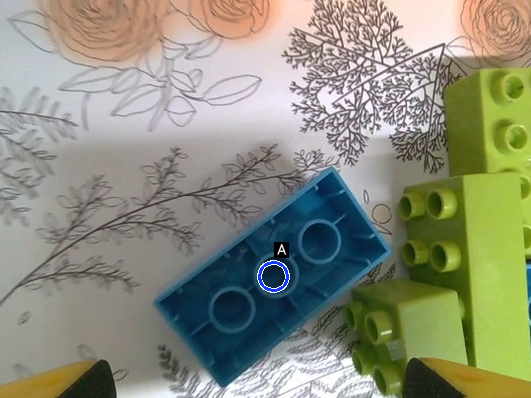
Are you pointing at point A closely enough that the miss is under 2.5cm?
Yes.
